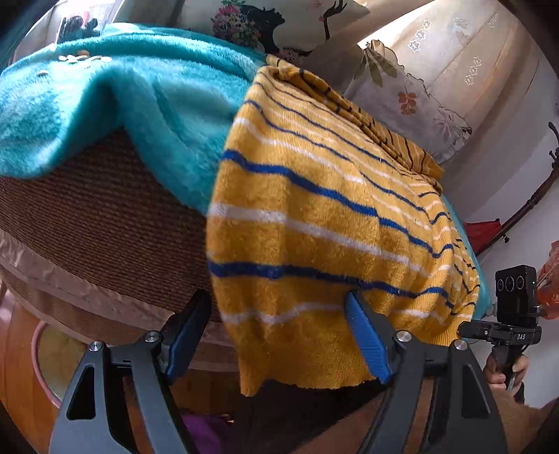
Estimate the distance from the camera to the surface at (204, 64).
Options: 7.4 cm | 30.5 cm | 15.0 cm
15.0 cm
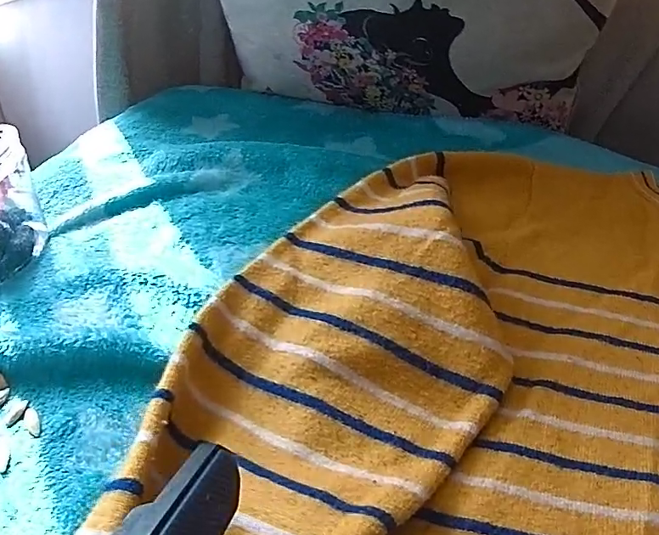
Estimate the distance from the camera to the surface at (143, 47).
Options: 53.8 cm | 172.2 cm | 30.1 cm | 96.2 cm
53.8 cm
